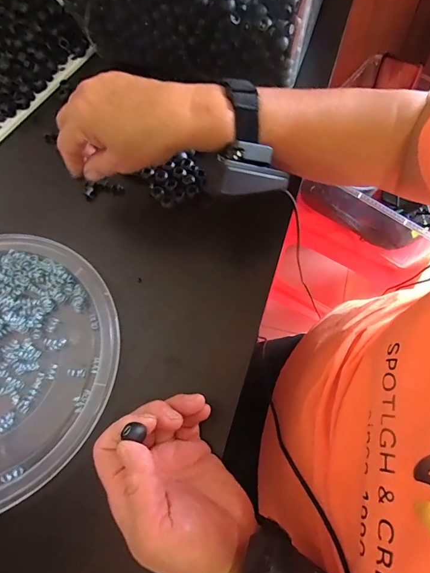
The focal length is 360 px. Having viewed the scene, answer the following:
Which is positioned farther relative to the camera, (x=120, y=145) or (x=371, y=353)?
(x=120, y=145)

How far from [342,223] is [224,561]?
558mm

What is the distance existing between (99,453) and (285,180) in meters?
0.254

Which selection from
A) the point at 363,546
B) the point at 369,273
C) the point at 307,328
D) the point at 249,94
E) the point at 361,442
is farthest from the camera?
the point at 307,328

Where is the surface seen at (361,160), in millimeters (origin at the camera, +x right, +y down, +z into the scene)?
(135, -114, 309)

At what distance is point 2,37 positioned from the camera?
1.488 feet

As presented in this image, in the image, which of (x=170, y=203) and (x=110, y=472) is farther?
(x=170, y=203)

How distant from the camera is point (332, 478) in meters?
0.268

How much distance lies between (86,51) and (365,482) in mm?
561

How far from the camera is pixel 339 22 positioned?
448mm

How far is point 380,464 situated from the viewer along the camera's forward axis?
21.2 centimetres

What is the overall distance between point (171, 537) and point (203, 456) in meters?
0.071

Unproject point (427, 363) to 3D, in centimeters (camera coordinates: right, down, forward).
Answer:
(12.8, 4.6, 20.2)

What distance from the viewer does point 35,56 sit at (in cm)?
45.1

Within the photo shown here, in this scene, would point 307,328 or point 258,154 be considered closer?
point 258,154

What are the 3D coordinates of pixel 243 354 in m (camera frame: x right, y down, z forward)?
(0.031, 0.066, 0.349)

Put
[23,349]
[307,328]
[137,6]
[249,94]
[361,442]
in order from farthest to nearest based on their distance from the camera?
[307,328] → [137,6] → [23,349] → [249,94] → [361,442]

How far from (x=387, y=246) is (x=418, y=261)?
0.059 meters

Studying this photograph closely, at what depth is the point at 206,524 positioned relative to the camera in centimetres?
22.4

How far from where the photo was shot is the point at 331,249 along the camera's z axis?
0.678 meters

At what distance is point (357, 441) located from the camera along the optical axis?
24.5 centimetres

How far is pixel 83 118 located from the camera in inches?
11.23

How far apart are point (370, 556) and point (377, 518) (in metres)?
0.020
